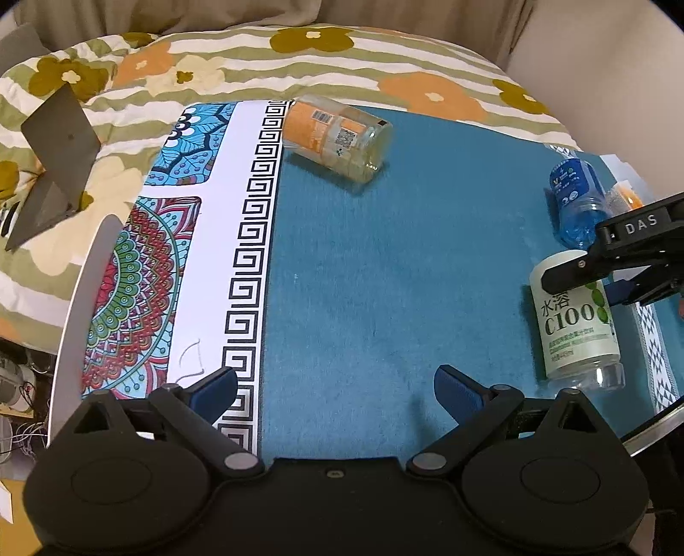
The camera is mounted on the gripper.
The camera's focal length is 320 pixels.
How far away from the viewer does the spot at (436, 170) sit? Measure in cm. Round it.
Somewhere near 29 centimeters.
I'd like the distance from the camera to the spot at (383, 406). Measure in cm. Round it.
The camera is 19 centimeters from the spot at (383, 406).
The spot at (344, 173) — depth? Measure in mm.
About 251 millimeters.
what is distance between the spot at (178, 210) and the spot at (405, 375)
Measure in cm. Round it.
The distance is about 22 centimeters.
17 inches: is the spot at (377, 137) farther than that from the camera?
No.
